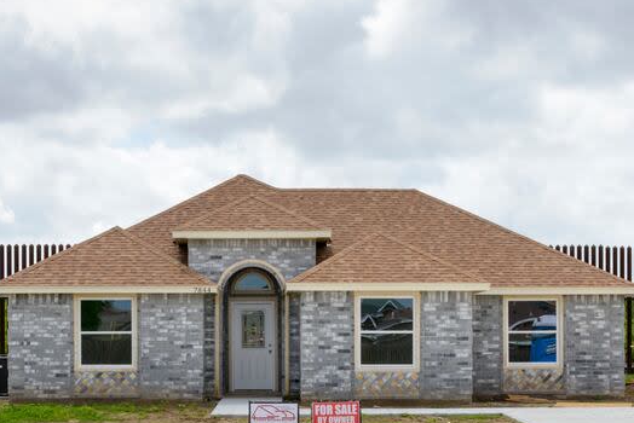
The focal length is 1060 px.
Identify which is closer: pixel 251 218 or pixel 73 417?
pixel 73 417

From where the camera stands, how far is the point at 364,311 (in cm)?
2309

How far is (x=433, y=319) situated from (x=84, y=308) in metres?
7.75

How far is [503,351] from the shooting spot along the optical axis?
80.7 feet

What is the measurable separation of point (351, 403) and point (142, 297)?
10548 mm

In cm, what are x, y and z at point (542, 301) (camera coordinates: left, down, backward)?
(-531, 212, -2482)

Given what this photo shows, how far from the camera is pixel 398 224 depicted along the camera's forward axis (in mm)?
27395

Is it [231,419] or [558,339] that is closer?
[231,419]

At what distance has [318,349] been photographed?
22.7 m

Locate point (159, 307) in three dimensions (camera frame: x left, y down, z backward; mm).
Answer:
(3482, 2122, -23314)

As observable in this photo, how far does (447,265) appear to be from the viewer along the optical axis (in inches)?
918

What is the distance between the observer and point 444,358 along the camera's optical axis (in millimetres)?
22925

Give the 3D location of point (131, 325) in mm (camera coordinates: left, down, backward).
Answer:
(4118, 2535, -23430)

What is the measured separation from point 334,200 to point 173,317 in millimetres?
6715

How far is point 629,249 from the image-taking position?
3379 cm

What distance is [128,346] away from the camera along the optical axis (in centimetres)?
2340

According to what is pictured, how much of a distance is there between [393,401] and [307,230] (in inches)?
168

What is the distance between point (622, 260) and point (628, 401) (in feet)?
33.5

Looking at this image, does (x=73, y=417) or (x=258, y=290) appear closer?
(x=73, y=417)

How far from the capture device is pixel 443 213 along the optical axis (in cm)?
2808

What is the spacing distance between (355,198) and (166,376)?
7901mm
